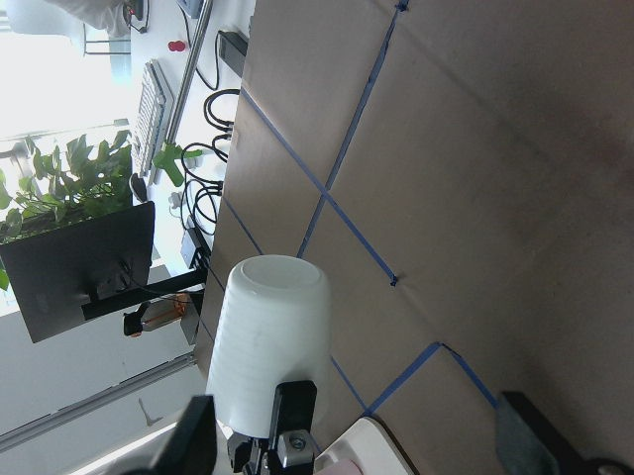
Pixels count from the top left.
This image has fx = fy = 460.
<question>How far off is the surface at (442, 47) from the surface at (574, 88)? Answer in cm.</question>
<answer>About 12.4 cm.</answer>
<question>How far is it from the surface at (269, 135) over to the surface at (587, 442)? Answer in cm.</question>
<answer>About 53.9 cm.</answer>
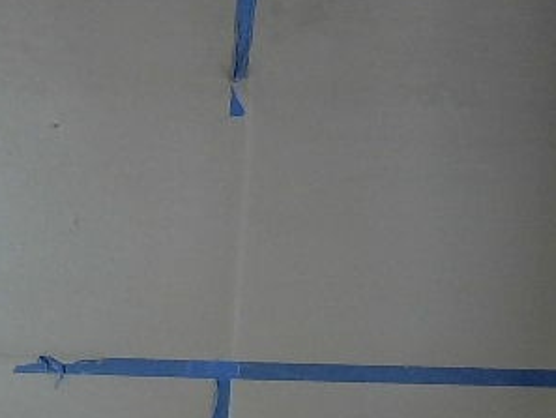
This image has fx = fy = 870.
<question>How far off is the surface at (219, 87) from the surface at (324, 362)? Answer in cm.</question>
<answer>About 16.2 cm.</answer>
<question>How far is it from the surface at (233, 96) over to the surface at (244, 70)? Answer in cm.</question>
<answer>About 1.4 cm.</answer>
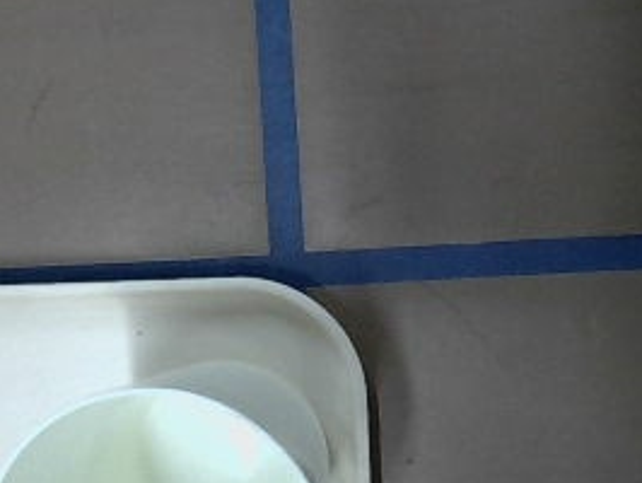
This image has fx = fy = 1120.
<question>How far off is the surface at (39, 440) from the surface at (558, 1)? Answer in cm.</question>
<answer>About 17.1 cm.</answer>
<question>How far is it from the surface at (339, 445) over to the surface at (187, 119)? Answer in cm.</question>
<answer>About 9.9 cm.</answer>
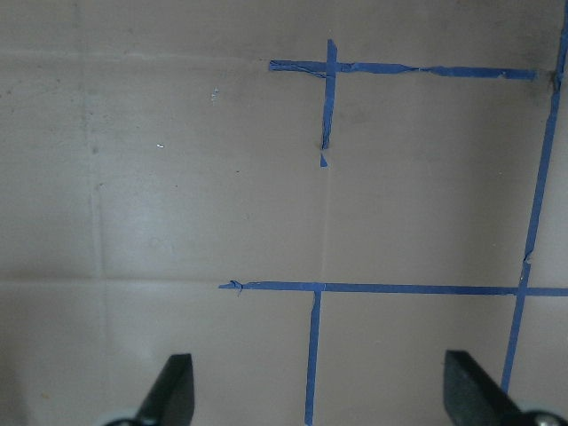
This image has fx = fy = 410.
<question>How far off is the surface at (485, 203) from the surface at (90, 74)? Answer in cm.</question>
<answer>About 44.2 cm.</answer>
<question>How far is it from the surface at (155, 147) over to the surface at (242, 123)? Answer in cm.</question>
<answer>About 9.5 cm.</answer>
